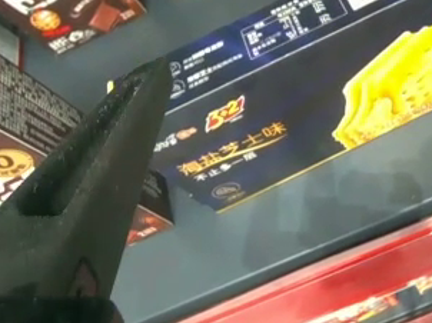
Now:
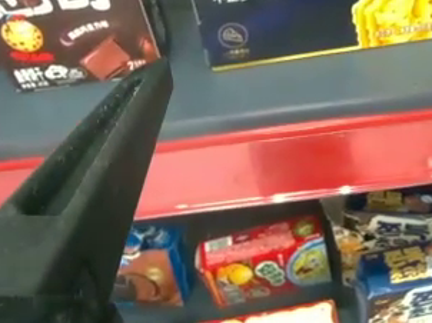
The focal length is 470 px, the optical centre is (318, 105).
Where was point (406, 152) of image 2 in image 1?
[418, 259]
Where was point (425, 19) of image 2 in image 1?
[406, 111]
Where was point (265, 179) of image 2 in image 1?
[300, 313]
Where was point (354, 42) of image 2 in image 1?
[342, 149]
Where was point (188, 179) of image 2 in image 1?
out of view
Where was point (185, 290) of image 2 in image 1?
hidden
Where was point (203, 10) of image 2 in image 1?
[191, 188]
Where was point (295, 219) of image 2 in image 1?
hidden
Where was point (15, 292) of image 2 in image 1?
on the gripper
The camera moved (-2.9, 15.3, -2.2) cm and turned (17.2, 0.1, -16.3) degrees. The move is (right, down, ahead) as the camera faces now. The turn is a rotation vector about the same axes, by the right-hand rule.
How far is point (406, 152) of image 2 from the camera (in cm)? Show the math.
Match in image 1: (418, 259)
Lens distortion: small
With the camera's turn undone = (418, 259) rotated by (-17.2, -0.1, 16.3) degrees = (357, 464)
Disparity in y = 464 - 152 = 312 px
Pixels from centre = 464 - 105 = 359 px
Depth = (focal length * move down - pixels from centre * move ahead) / disparity = (470 * 15.3 - 359 * (-2.2)) / 312 = (7191 - (-789.8)) / 312 = 7980.8 / 312 = 25.6 cm
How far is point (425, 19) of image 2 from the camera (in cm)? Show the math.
Match in image 1: (406, 111)
Lens distortion: small
With the camera's turn undone = (406, 111) rotated by (-17.2, -0.1, 16.3) degrees = (384, 282)
Disparity in y = 282 - 19 = 263 px
Pixels from centre = 282 - 105 = 177 px
Depth = (focal length * move down - pixels from centre * move ahead) / disparity = (470 * 15.3 - 177 * (-2.2)) / 263 = (7191 - (-389.4)) / 263 = 7580.4 / 263 = 28.8 cm
